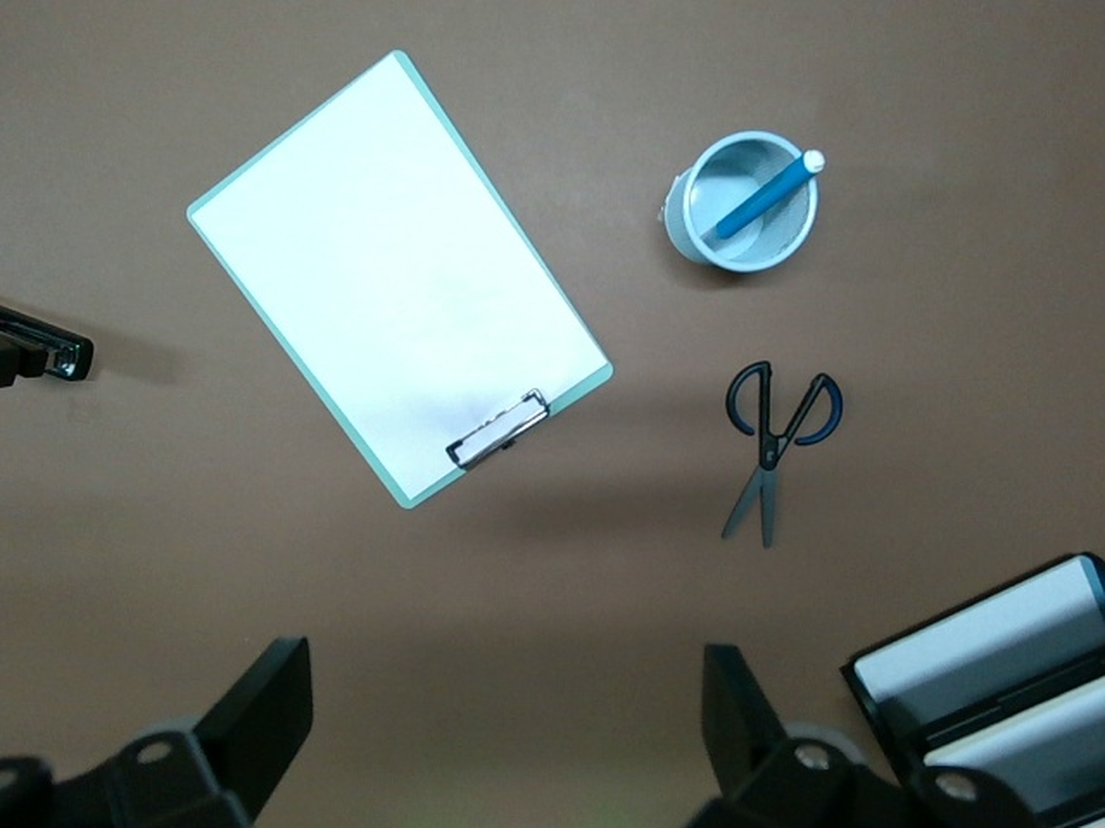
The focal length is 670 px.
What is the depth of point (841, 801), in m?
0.097
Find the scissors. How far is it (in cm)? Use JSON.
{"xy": [767, 435], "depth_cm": 57.0}
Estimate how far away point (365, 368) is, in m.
0.566
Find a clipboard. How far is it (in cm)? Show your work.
Position in the image: (391, 269)
Edge pixels: (292, 130), (510, 442)
Apparent size = sqrt((510 - 292)**2 + (442 - 130)**2) = 381 px
Real size ~ 30.7 cm
Distance = focal length * real size / apparent size = 670 * 30.7 / 381 = 54.0 cm
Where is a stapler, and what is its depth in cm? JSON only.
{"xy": [44, 344], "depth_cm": 55.1}
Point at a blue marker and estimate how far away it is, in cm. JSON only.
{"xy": [760, 199], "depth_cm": 46.0}
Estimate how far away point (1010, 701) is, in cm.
50.8
